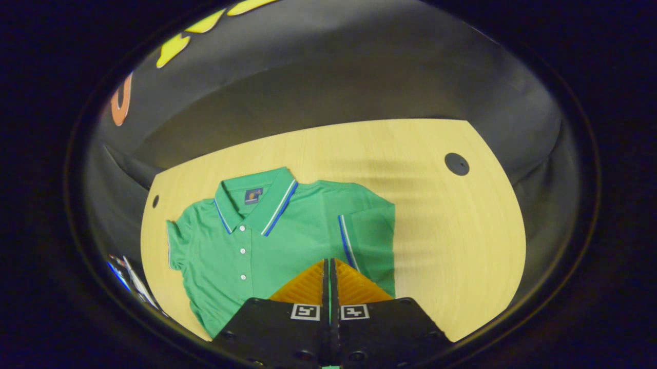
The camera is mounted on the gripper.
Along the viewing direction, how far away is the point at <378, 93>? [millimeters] 238 mm.
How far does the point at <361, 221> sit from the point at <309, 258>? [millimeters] 89 mm.
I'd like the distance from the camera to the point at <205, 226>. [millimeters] 240 mm.
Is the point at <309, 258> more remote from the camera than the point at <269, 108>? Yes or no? No.
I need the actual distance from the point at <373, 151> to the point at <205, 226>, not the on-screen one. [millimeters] 353 mm.
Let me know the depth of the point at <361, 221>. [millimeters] 221 mm.
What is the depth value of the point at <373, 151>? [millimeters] 277 mm.
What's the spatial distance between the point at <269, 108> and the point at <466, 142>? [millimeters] 415 mm.
